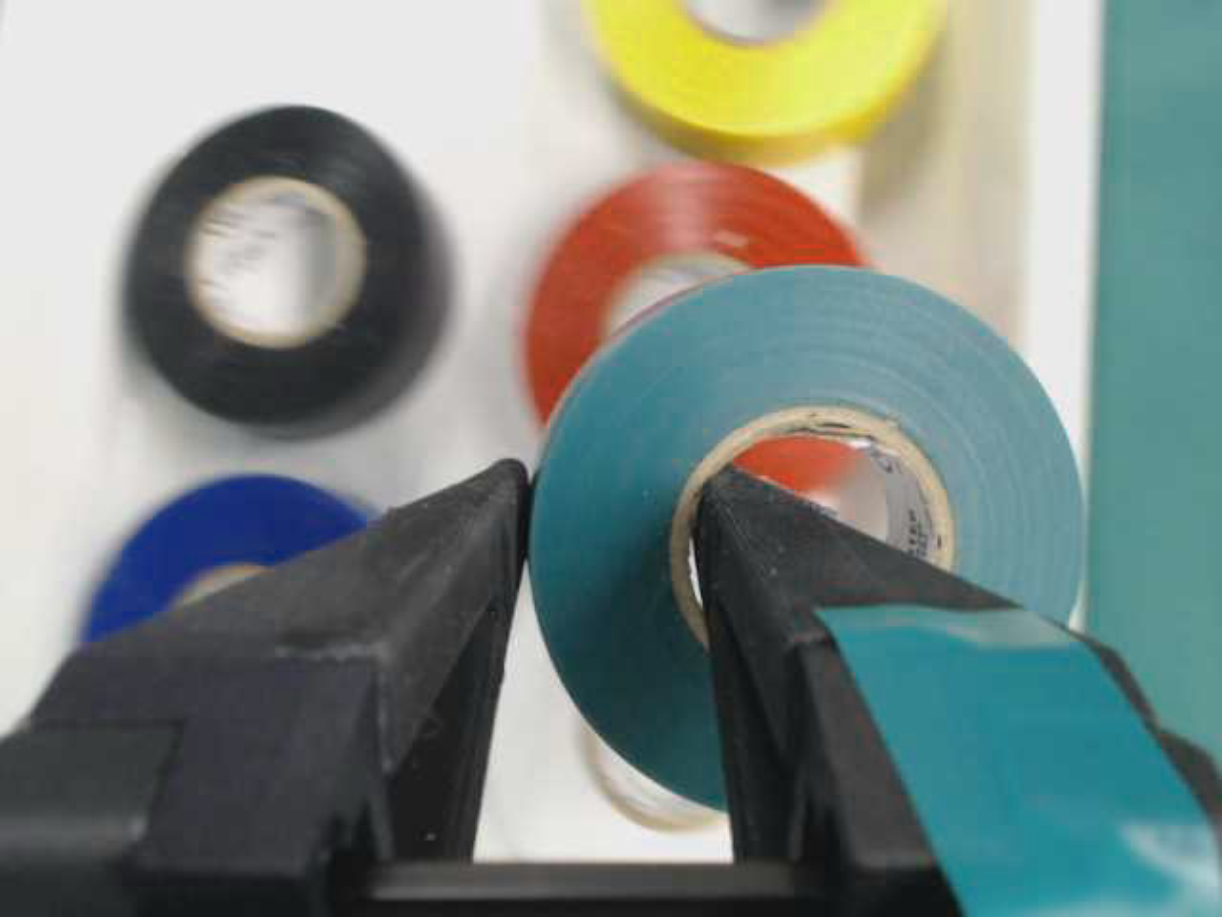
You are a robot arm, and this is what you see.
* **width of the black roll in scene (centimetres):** 6.7
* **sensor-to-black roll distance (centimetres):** 26.7
